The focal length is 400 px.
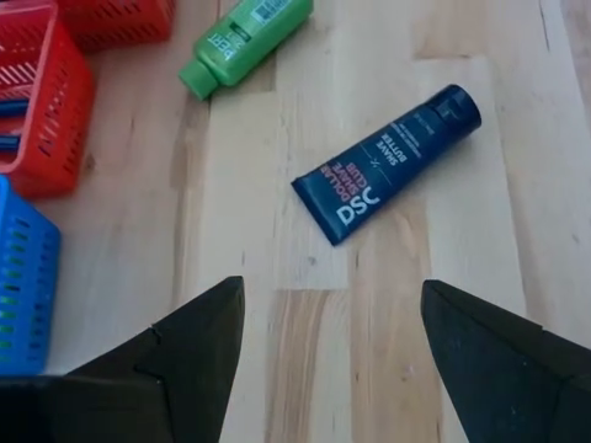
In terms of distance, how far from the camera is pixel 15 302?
0.203 m

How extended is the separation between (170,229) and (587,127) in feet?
0.801

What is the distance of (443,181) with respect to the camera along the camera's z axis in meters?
0.221

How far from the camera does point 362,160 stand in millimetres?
219

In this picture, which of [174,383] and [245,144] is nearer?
[174,383]

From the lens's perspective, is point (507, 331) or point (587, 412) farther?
point (507, 331)

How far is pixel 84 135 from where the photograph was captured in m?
0.272

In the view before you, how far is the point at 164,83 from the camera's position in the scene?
276 mm

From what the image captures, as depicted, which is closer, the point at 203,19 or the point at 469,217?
the point at 469,217

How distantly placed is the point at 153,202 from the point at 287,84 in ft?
0.374

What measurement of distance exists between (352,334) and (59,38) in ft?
0.797

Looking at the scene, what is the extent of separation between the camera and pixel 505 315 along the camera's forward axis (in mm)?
81

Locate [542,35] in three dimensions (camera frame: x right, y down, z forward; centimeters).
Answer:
(14.9, -11.3, 23.9)

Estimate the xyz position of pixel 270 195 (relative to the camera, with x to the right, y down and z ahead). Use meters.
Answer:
(-0.015, -0.016, 0.237)

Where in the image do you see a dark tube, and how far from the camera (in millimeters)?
(387, 179), 214 millimeters

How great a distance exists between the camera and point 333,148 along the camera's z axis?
0.239 meters

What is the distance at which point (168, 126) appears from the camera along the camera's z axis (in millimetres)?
265

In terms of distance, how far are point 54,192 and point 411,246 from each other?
0.225 metres

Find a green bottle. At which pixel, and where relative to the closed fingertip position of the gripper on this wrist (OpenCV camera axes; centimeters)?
(246, 43), offset (-4.1, -13.0, 13.6)
